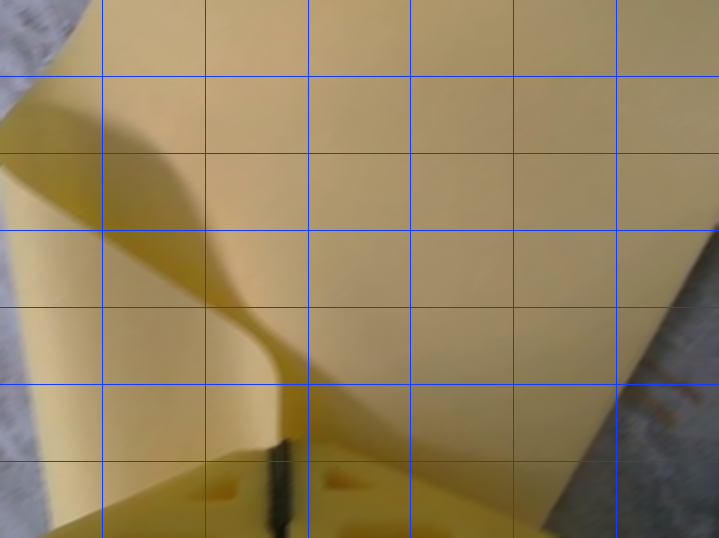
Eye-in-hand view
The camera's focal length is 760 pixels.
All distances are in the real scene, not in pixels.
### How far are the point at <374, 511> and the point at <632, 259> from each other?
38 millimetres

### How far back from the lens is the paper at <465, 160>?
92 millimetres

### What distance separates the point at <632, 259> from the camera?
86 millimetres

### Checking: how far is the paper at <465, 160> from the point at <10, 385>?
82 millimetres

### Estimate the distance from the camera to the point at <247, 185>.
103 millimetres

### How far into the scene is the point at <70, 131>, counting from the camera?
112 millimetres

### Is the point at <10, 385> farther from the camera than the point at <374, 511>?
Yes

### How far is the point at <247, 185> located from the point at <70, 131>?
32 millimetres

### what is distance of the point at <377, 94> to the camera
96 millimetres

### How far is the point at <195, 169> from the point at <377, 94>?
29 millimetres

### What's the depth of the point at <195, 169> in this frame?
106 millimetres

